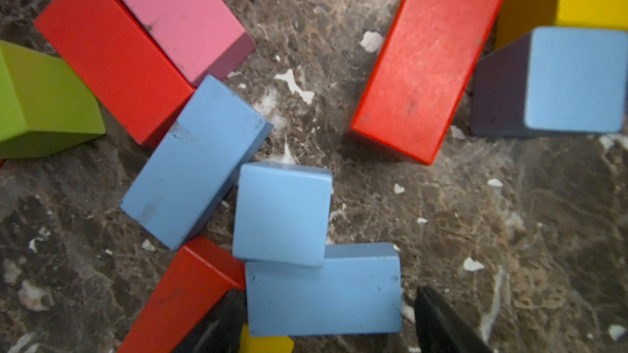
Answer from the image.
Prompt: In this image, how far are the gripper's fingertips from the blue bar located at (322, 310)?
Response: 5 mm

